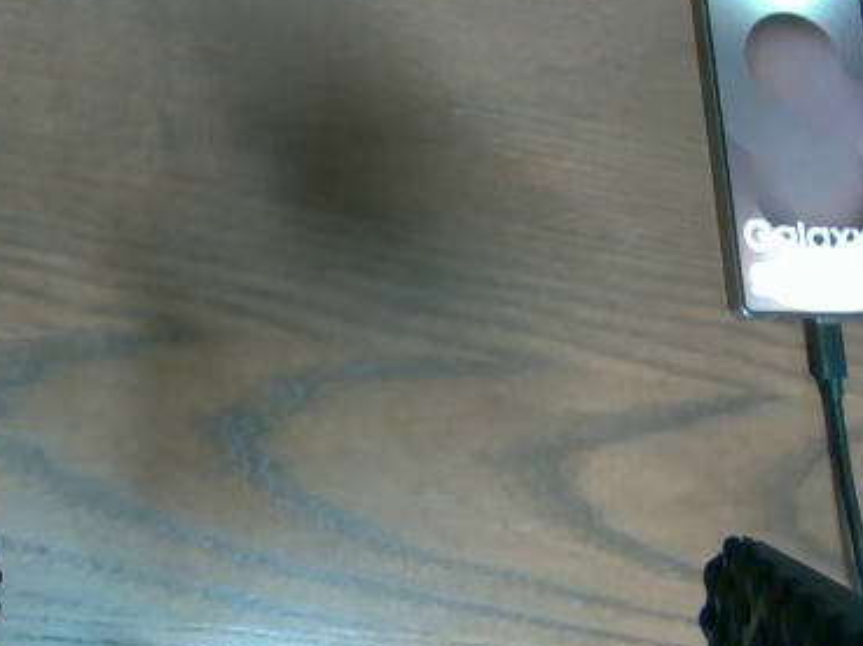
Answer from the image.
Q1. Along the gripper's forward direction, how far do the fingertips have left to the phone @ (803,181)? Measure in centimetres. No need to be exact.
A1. 23 centimetres

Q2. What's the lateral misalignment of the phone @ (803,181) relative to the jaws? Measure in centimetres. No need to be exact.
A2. Right: 18 centimetres

